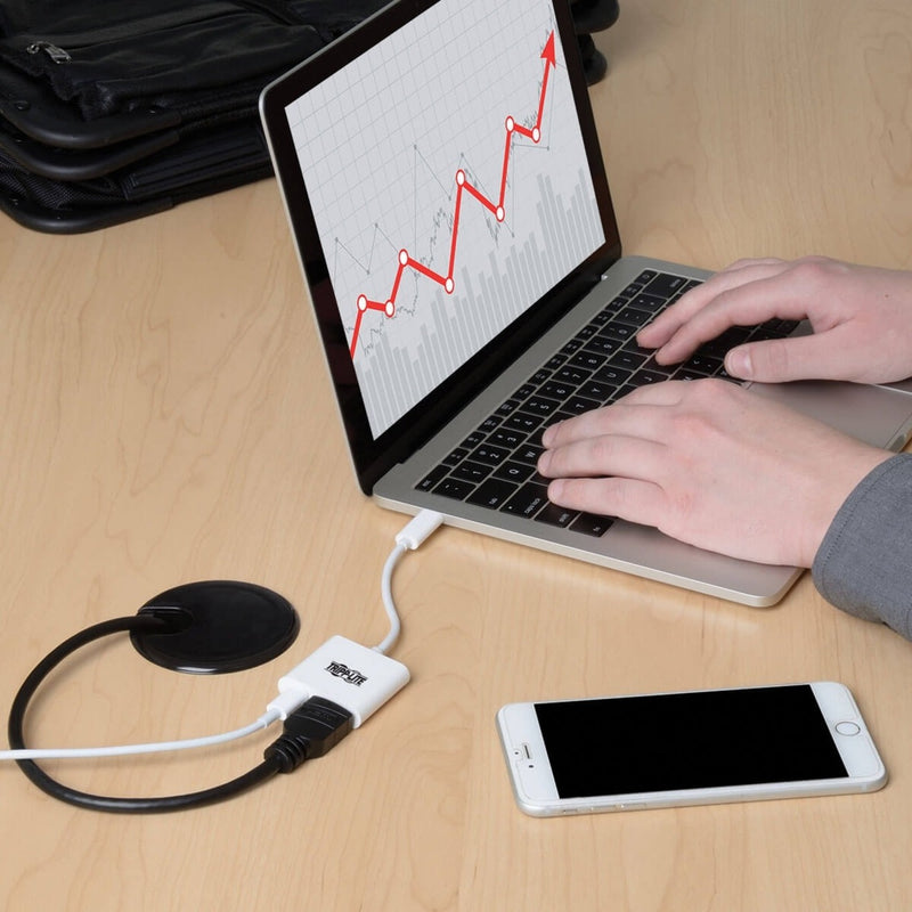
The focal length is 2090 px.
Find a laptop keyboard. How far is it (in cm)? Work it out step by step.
Position in the image: (569, 396)
Edges: (456, 498), (699, 283)
Span in the image = √((699 − 456)² + (498 − 283)²) = 324 px
Physical span ≈ 17.3 cm
Distance from the camera = focal length × physical span / span in the image = 2090 × 17.3 / 324 = 111.6 cm
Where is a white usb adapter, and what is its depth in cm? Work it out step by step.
Position in the image: (342, 680)
Edges: (278, 685), (407, 673)
Span in the image = √((407 − 278)² + (685 − 673)²) = 130 px
Physical span ≈ 5.8 cm
Distance from the camera = focal length × physical span / span in the image = 2090 × 5.8 / 130 = 93.2 cm
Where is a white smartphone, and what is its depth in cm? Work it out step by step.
Position in the image: (689, 747)
Edges: (507, 757), (870, 740)
Span in the image = √((870 − 507)² + (757 − 740)²) = 363 px
Physical span ≈ 15.4 cm
Distance from the camera = focal length × physical span / span in the image = 2090 × 15.4 / 363 = 88.7 cm
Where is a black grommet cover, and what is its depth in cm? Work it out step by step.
Position in the image: (219, 627)
Edges: (130, 636), (299, 620)
Span in the image = √((299 − 130)² + (636 − 620)²) = 170 px
Physical span ≈ 7.9 cm
Distance from the camera = focal length × physical span / span in the image = 2090 × 7.9 / 170 = 97.1 cm
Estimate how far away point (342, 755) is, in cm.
90.6
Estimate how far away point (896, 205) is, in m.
1.327
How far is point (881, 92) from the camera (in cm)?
148.7
